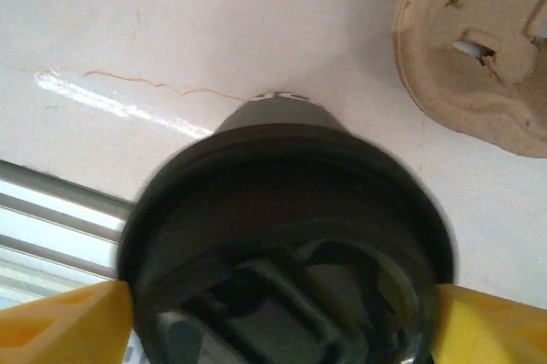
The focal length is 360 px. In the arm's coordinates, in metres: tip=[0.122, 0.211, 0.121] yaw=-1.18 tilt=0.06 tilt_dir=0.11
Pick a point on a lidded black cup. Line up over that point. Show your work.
Lidded black cup: pixel (285, 226)
Spot straight below the gripper: (279, 299)
Error right in the image ≈ 0.000 m
Error up in the image ≈ 0.031 m
Image right, in the arm's axes = (cos(yaw), sin(yaw)) = (cos(-1.18), sin(-1.18)) = (0.381, -0.925)
Image up, in the arm's axes = (-sin(yaw), cos(yaw)) = (0.925, 0.381)
Move = error right · image right + error up · image up = 0.000 · (0.381, -0.925) + 0.031 · (0.925, 0.381) = (0.029, 0.012) m
Target = tip + move = (0.122, 0.211) + (0.029, 0.012) = (0.151, 0.223) m
Distance to move = √(0.029² + 0.012²) = 0.031 m
Lined up already (within 0.02 m)? 0.031 ≥ 0.02, so no
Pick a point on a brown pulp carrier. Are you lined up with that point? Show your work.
Brown pulp carrier: pixel (497, 52)
Spot straight below the gripper: (279, 299)
Error right in the image ≈ 0.100 m
Error up in the image ≈ 0.054 m
Image right, in the arm's axes = (cos(yaw), sin(yaw)) = (cos(-1.18), sin(-1.18)) = (0.381, -0.925)
Image up, in the arm's axes = (-sin(yaw), cos(yaw)) = (0.925, 0.381)
Move = error right · image right + error up · image up = 0.100 · (0.381, -0.925) + 0.054 · (0.925, 0.381) = (0.088, -0.072) m
Target = tip + move = (0.122, 0.211) + (0.088, -0.072) = (0.210, 0.139) m
Distance to move = √(0.088² + (-0.072)²) = 0.114 m
Lined up (within 0.02 m)? 0.114 ≥ 0.02, so no
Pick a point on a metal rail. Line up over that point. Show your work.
Metal rail: pixel (38, 216)
Spot straight below the gripper: (279, 299)
Error right in the image ≈ -0.140 m
Error up in the image ≈ -0.042 m, ignoring height (the point only appears above the landing spot because of the viewpoint)
Image right, in the arm's axes = (cos(yaw), sin(yaw)) = (cos(-1.18), sin(-1.18)) = (0.381, -0.925)
Image up, in the arm's axes = (-sin(yaw), cos(yaw)) = (0.925, 0.381)
Move = error right · image right + error up · image up = -0.140 · (0.381, -0.925) + (-0.042) · (0.925, 0.381) = (-0.092, 0.113) m
Target = tip + move = (0.122, 0.211) + (-0.092, 0.113) = (0.030, 0.324) m
Distance to move = √((-0.092)² + 0.113²) = 0.146 m
Lined up already (within 0.02 m)? 0.146 ≥ 0.02, so no
